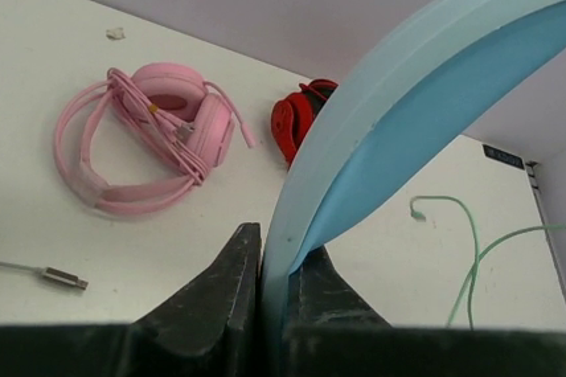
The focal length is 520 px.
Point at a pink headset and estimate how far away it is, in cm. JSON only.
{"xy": [146, 138], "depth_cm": 65.8}
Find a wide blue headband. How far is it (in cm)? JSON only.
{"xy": [417, 82], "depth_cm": 9.9}
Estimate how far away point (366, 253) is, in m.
0.77
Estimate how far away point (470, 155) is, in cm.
100.8
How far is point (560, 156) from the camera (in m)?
1.09
